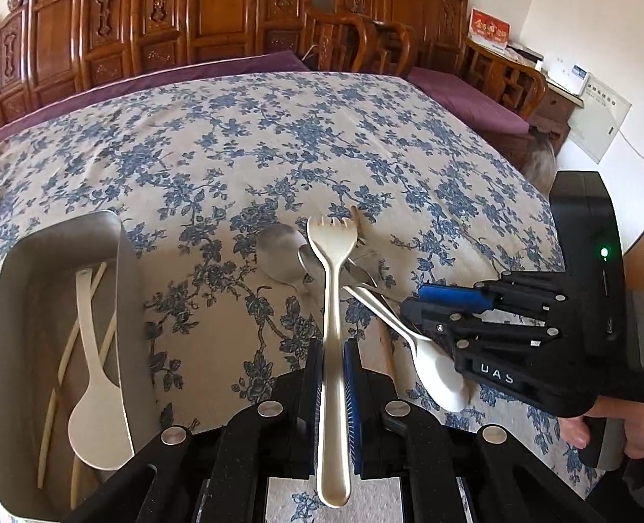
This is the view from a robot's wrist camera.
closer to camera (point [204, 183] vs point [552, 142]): point [204, 183]
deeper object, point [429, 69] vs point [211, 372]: point [429, 69]
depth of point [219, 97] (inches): 18.0
